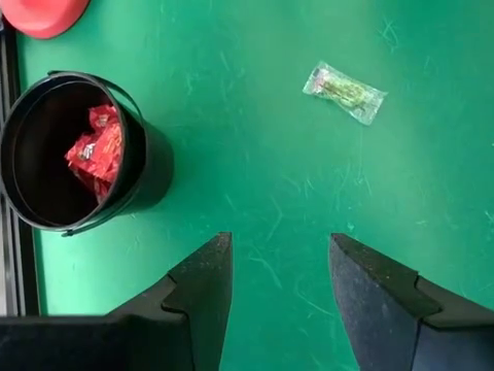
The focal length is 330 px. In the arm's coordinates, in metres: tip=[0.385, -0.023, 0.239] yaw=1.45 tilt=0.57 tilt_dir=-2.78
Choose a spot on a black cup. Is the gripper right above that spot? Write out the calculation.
Black cup: pixel (151, 164)
Spot straight below the gripper: (331, 241)
Offset right in the picture ≈ -0.166 m
Offset up in the picture ≈ 0.077 m
Picture right, in the arm's axes = (cos(yaw), sin(yaw)) = (cos(1.45), sin(1.45)) = (0.121, 0.993)
Picture up, in the arm's axes = (-sin(yaw), cos(yaw)) = (-0.993, 0.121)
Move = offset right * picture right + offset up * picture up = -0.166 * (0.121, 0.993) + 0.077 * (-0.993, 0.121) = (-0.097, -0.156) m
Target = tip + move = (0.385, -0.023) + (-0.097, -0.156) = (0.288, -0.179) m
Distance to move = sqrt((-0.097)^2 + (-0.156)^2) = 0.184 m
Lined up (within 0.02 m)? 0.184 >= 0.02, so no
